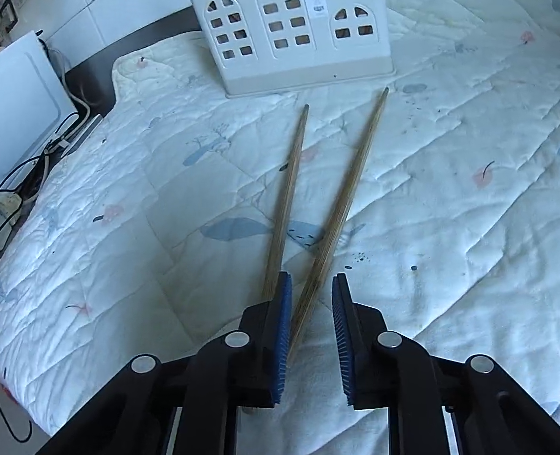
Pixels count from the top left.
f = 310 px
Looking through the camera, point (106, 291) is about 19 cm away.
Comparing point (200, 62) and point (503, 172), the smaller distance from the camera belongs to point (503, 172).
When point (383, 261) and point (474, 94) are compared by distance to the camera, the closer is point (383, 261).
The estimated depth of point (406, 260) from the camera is 14 cm.
The depth of point (437, 335) is 11 cm.
Taking depth into account, point (106, 291) and point (406, 260) are 20 cm apart.
